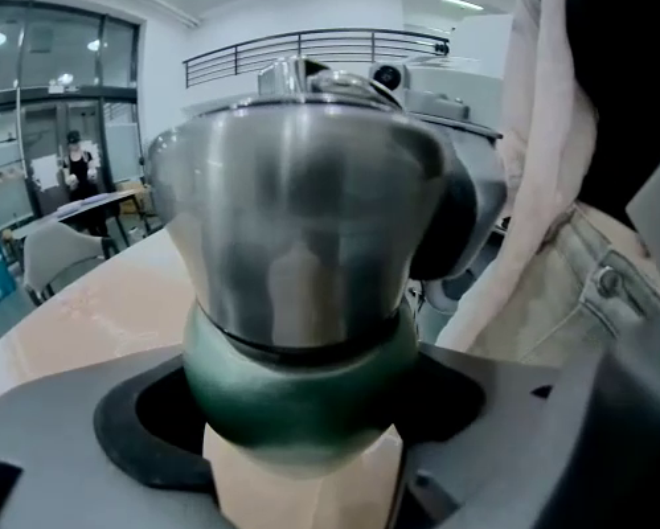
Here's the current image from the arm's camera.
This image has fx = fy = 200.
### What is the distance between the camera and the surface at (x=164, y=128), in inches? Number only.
120.1

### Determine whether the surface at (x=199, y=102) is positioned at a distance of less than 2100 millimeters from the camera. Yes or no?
no

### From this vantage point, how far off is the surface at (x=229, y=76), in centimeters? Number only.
307.5

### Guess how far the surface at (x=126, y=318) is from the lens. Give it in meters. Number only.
0.226

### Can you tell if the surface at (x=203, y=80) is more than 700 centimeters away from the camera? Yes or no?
no

